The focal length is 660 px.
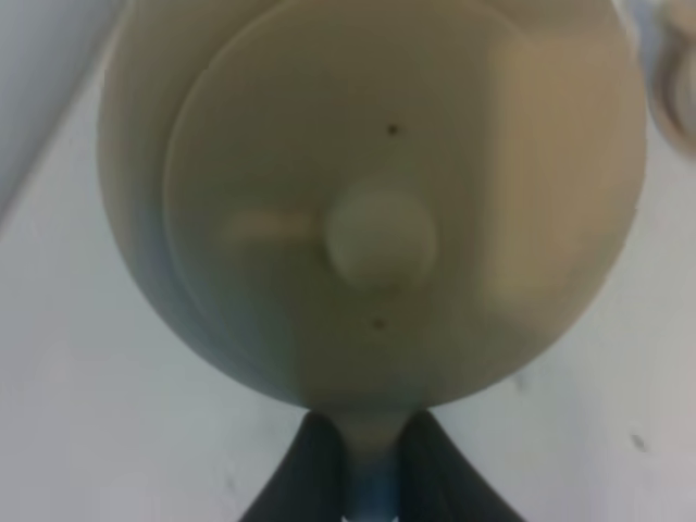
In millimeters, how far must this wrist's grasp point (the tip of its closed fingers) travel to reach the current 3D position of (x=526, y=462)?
232

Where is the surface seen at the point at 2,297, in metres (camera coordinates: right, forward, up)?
(-0.217, 0.411, -0.020)

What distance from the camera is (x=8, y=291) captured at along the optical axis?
0.41 metres

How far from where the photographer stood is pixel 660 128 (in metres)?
0.30

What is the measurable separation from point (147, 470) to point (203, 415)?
0.175 ft

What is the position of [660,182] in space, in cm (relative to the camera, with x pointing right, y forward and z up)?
(13.7, 29.8, 3.7)

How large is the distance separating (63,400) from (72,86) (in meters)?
0.19

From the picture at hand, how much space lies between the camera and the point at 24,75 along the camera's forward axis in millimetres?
371

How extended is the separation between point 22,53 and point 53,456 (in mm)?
241

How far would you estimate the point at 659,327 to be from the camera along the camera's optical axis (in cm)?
30.3

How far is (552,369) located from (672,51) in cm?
15.4

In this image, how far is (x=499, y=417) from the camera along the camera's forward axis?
331 mm

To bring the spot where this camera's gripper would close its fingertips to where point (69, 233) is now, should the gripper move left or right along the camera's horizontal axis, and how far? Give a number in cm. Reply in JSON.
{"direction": "left", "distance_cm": 17.0}

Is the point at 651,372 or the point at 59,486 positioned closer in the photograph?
the point at 651,372

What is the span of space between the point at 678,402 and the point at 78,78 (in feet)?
1.16

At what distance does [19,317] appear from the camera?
409 mm

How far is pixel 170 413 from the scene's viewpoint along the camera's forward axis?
39.0cm

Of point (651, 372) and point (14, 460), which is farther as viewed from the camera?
point (14, 460)

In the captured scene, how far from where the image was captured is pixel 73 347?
398mm

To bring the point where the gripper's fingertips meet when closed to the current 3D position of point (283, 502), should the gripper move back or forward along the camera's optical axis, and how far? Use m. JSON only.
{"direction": "back", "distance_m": 0.036}

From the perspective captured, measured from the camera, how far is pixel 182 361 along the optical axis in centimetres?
38.2

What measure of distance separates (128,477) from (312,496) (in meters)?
0.36

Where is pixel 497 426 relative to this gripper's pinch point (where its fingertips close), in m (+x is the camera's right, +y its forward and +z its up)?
(0.068, 0.208, -0.051)

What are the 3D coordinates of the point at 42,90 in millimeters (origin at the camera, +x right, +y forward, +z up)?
(-175, 375, 98)
